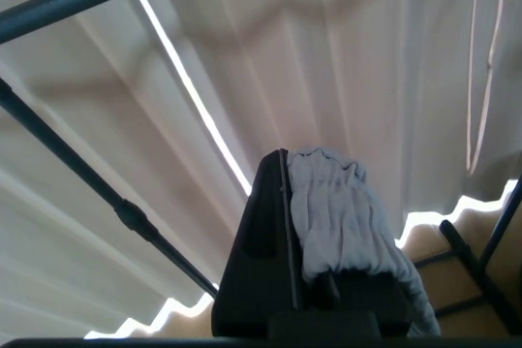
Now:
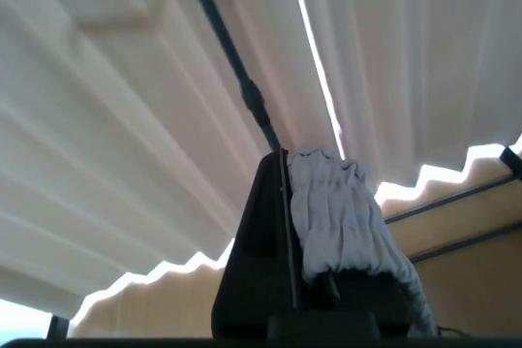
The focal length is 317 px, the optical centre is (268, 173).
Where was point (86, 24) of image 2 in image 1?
out of view
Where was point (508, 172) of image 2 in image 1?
[447, 245]
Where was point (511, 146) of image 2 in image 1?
[449, 216]
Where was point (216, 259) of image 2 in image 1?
[149, 324]
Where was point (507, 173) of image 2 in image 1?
[446, 246]
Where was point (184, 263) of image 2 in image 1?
[114, 328]
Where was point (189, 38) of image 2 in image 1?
[75, 137]
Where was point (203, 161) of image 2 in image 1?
[118, 240]
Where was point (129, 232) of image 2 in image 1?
[44, 304]
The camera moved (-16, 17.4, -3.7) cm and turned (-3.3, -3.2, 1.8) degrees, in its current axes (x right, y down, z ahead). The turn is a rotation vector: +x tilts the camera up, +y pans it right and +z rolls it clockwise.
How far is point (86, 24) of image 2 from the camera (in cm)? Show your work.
Same point in image 1: out of view, so can't triangulate
Estimated depth ≈ 55.7 cm
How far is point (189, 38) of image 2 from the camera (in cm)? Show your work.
Same point in image 1: (75, 137)
Lens distortion: small
With the camera's turn undone = (75, 137) rotated by (3.3, 3.2, -1.8) degrees = (96, 125)
Shift in x = 96 - 189 = -93 px
Pixels from centre = 96 - 268 = -172 px
Depth = (focal length · move right - pixels from centre · move ahead) / shift = (317 · (-16) - (-172) · (-3.7)) / (-93) = (-5072 - 636.4) / (-93) = -5708.4 / (-93) = 61.4 cm
